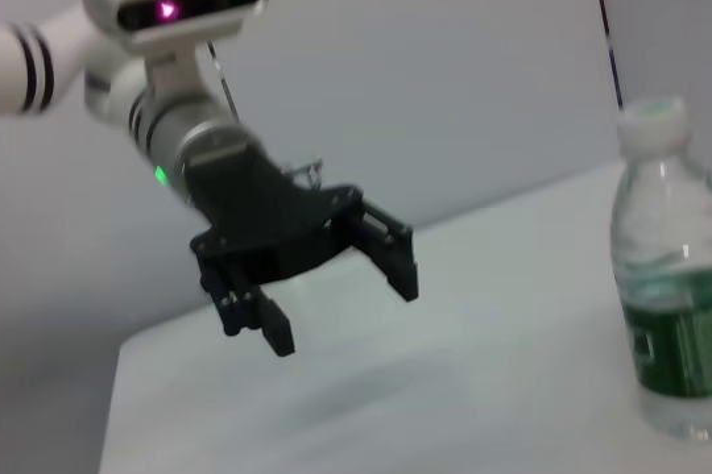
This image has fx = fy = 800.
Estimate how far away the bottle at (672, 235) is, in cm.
41.4
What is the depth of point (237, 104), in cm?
80.8
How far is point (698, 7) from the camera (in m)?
0.704
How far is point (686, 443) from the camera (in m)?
0.425
